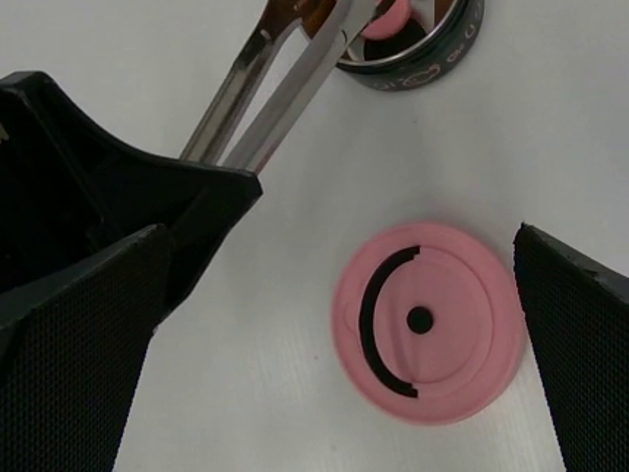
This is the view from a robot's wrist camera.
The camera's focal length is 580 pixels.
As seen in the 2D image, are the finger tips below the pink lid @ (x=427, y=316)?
No.

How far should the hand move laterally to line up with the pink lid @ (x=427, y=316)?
It's 51 millimetres to the right.

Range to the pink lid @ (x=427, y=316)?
It's 351 millimetres away.

